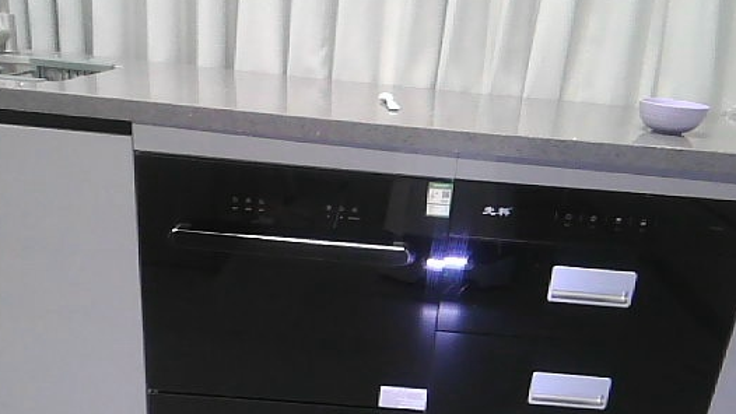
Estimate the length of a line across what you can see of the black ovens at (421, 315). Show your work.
Real size ≈ 115.6 cm
Edge pixels: (143, 293), (726, 341)
Size in pixels = sqrt((726 - 143)^2 + (341 - 293)^2) = 585 px
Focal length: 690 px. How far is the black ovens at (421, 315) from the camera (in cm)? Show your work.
Distance = focal length * real size / size in pixels = 690 * 115.6 / 585 = 136.3 cm
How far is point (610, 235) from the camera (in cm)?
131.7
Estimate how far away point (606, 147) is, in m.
1.234
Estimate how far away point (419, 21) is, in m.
1.752
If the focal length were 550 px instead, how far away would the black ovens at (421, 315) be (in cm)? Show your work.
Distance = focal length * real size / size in pixels = 550 * 115.6 / 585 = 108.7 cm
